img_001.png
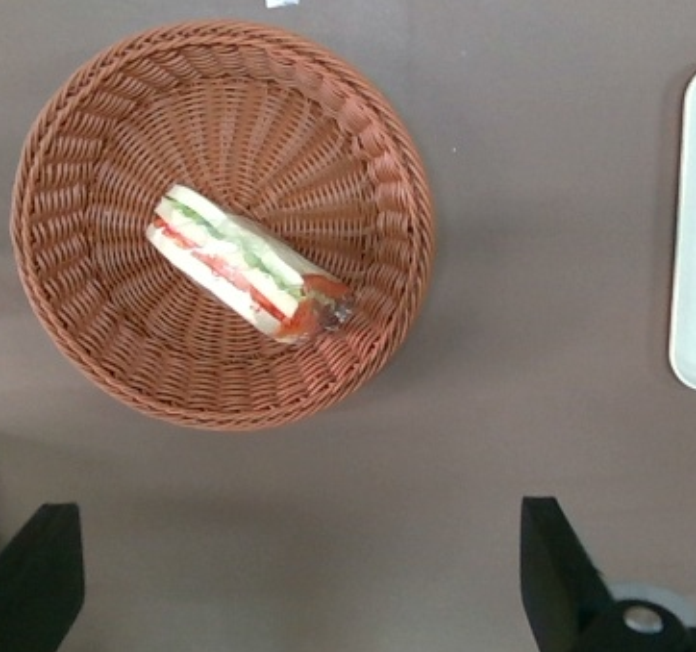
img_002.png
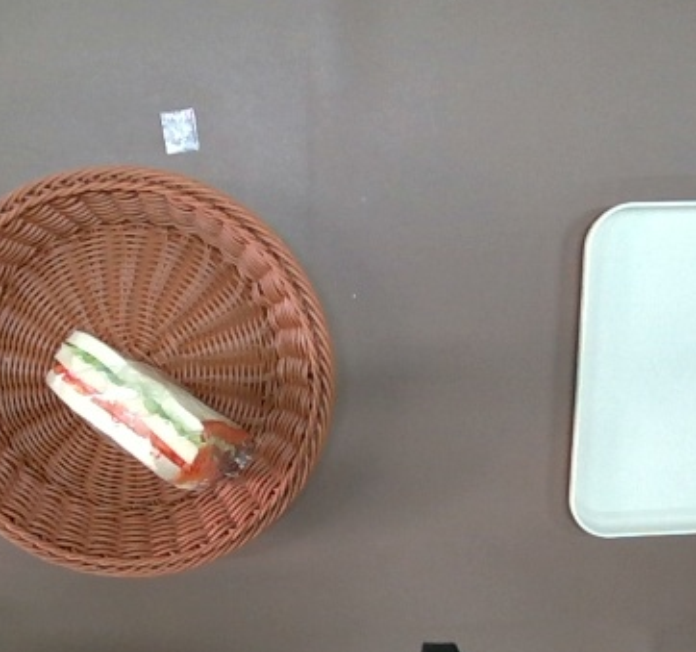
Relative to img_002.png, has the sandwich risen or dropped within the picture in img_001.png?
Risen

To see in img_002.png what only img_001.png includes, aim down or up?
Down

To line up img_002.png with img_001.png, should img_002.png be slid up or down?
Up

